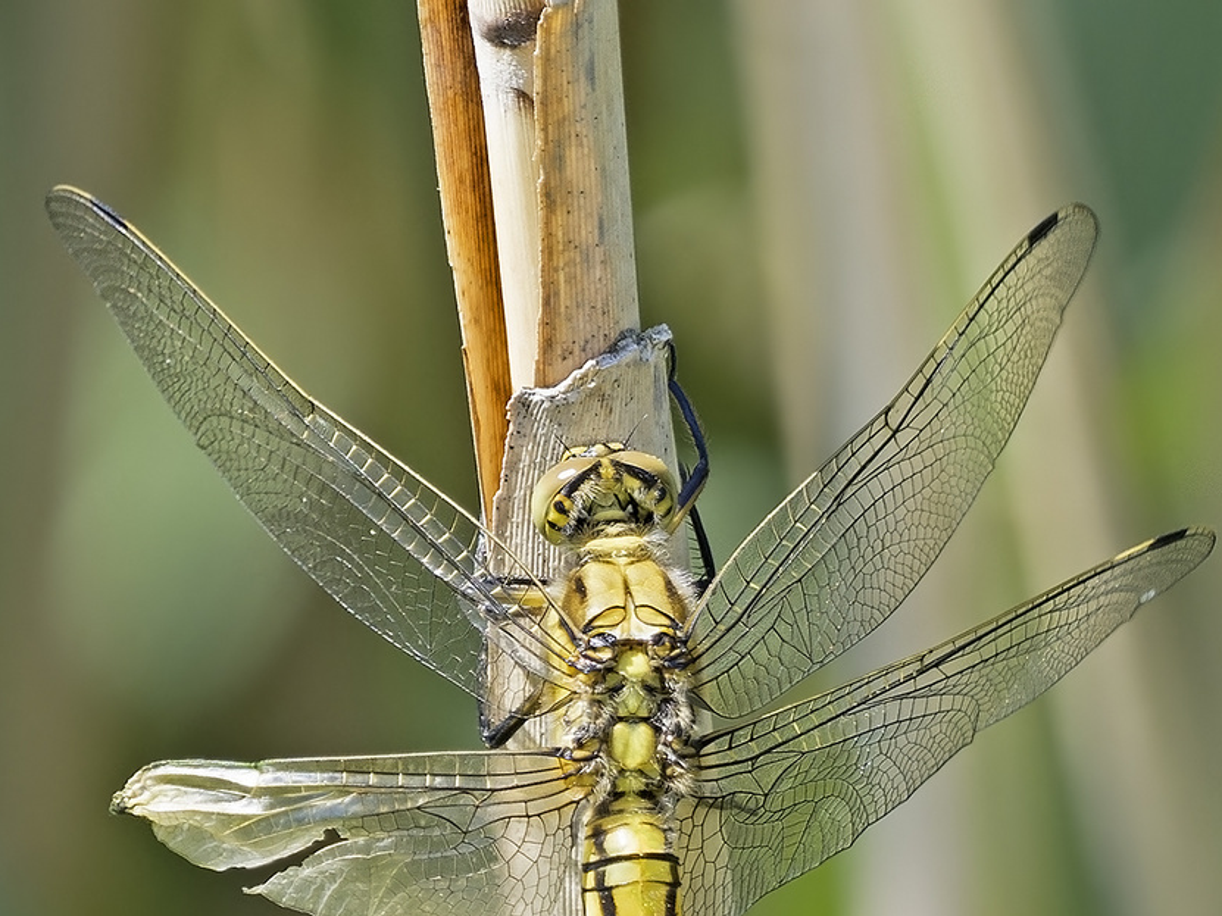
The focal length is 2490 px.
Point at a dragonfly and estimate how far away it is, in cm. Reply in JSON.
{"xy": [621, 681], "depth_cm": 11.9}
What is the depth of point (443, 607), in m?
0.120
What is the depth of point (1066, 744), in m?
0.144
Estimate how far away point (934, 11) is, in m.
0.136
